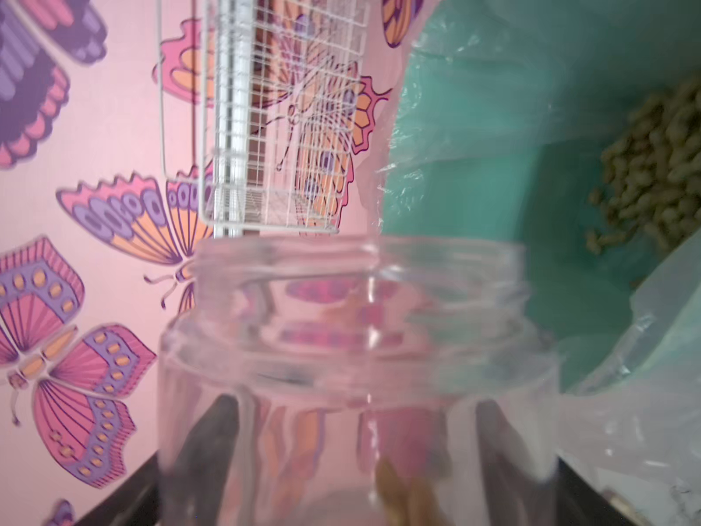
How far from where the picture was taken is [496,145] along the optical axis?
27.6cm

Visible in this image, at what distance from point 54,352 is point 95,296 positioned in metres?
0.079

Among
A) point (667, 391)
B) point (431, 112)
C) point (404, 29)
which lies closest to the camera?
point (667, 391)

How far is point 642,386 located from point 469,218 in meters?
0.210

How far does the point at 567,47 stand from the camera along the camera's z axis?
20.6 centimetres

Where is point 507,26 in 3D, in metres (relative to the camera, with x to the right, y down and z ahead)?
(0.108, -0.152, 0.199)

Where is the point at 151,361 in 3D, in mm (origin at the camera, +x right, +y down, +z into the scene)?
(-248, 115, 376)

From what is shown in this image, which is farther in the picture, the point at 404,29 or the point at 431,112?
the point at 404,29

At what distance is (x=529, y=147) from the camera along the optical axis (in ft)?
0.947

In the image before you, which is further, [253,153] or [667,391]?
[253,153]

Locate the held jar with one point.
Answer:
(359,328)

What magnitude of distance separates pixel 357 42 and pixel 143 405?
1.653 feet

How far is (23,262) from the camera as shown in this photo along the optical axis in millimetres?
309

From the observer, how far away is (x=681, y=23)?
6.60 inches

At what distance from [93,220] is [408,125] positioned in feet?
1.097

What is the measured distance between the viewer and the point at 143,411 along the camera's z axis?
39.5 centimetres

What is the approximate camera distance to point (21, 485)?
0.380 metres

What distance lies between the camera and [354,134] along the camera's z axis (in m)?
0.376
